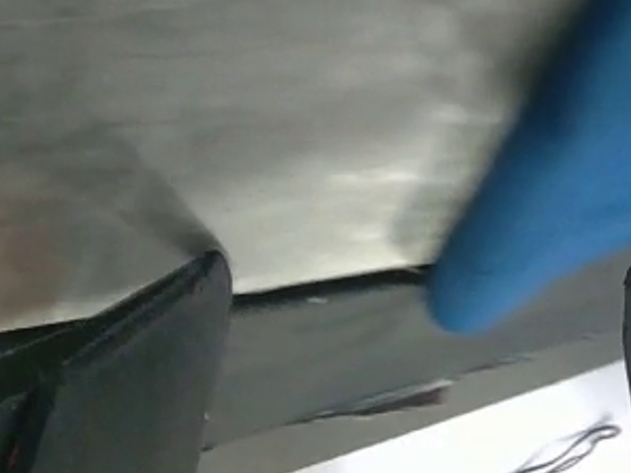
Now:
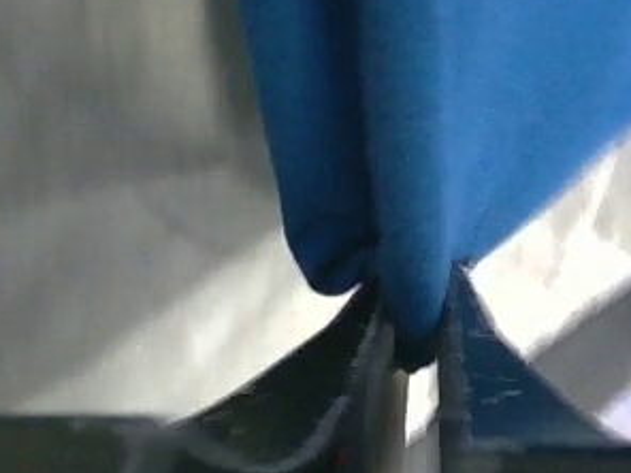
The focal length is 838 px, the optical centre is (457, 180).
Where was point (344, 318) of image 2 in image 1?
on the gripper
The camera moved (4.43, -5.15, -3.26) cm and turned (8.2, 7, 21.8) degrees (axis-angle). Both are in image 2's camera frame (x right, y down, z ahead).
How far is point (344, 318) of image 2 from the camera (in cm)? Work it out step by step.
In image 1: it moves with the camera, so can't triangulate
Depth by eye ≈ 11.3 cm
